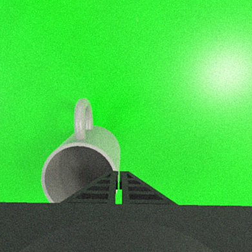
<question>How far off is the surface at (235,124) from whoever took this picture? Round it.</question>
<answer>30 centimetres.</answer>
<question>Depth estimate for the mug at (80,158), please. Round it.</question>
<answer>30 centimetres.</answer>
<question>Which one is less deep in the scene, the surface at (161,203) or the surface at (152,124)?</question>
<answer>The surface at (161,203).</answer>
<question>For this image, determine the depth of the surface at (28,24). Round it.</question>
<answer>28 centimetres.</answer>
